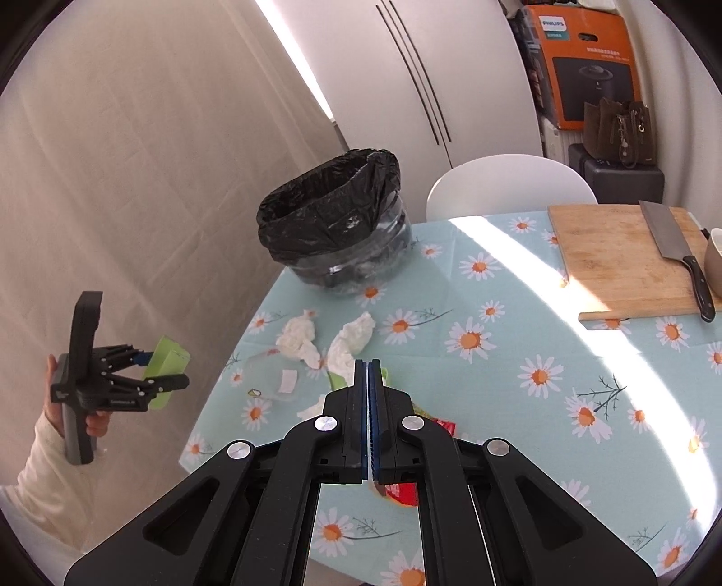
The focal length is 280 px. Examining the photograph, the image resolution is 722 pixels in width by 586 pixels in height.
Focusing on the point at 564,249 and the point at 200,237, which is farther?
the point at 200,237

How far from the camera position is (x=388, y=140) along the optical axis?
125.4 cm

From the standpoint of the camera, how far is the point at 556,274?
33.0 cm

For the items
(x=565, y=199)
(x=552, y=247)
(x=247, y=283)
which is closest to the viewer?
(x=552, y=247)

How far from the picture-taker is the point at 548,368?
255mm

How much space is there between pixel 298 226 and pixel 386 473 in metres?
0.340

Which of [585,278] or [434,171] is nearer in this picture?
[585,278]

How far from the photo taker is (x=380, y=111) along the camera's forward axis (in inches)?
44.77

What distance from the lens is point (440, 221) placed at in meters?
0.531

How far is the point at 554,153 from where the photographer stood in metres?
0.873

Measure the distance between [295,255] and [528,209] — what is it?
1.498 feet

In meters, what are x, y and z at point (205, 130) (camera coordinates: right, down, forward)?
(-0.475, -0.522, 0.638)

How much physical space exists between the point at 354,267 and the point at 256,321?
0.880 feet

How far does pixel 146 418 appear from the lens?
0.481 meters

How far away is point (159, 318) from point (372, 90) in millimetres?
1293

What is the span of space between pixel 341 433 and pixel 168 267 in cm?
70.3

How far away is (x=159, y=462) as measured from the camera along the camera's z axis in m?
0.478

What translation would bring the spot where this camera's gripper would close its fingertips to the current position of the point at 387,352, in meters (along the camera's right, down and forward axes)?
(0.037, 0.036, 0.244)

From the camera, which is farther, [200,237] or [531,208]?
[200,237]

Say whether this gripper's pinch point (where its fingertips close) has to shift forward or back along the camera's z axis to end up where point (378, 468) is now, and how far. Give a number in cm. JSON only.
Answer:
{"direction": "back", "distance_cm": 6.4}

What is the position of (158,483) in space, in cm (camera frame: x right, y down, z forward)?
(-52.4, 47.9, 45.4)

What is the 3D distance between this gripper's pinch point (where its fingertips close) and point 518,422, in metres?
0.216

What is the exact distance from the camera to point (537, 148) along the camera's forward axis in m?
0.994

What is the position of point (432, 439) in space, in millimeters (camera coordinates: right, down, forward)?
(20, 39, 69)

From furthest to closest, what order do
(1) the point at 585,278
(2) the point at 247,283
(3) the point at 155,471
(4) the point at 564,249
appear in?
(2) the point at 247,283, (3) the point at 155,471, (4) the point at 564,249, (1) the point at 585,278

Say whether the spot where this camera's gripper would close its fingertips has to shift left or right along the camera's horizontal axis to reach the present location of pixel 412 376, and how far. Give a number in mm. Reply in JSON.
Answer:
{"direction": "right", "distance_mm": 64}

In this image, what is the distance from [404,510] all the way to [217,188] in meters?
0.867
